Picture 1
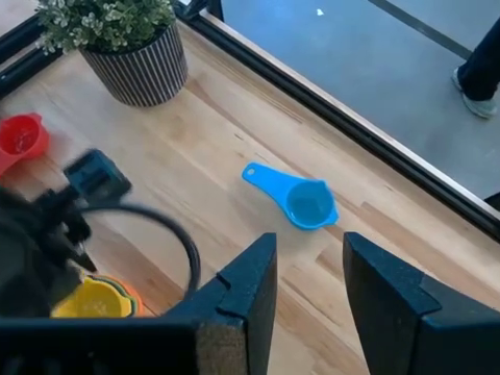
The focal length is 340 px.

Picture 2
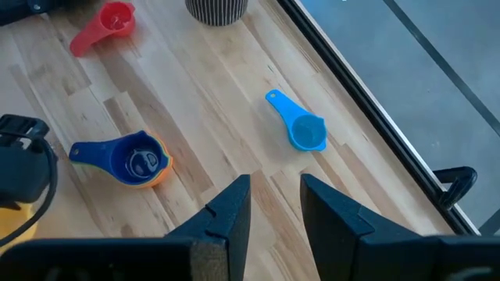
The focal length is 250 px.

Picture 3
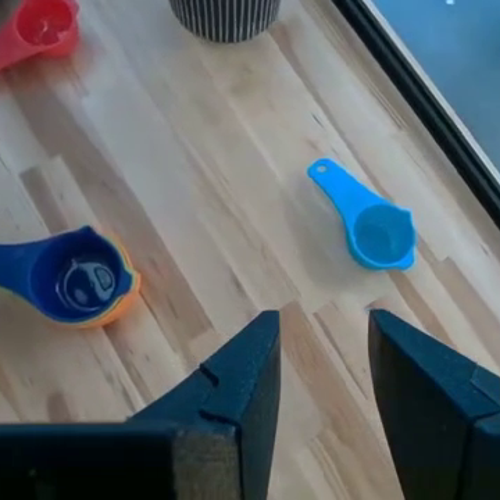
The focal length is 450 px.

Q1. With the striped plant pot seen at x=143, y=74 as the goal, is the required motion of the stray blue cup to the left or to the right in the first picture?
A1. left

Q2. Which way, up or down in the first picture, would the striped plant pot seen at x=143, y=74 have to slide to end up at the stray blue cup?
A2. down

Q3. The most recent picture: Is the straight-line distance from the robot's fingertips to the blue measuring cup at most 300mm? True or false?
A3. false

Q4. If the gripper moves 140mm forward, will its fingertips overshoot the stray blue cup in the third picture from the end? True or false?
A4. false

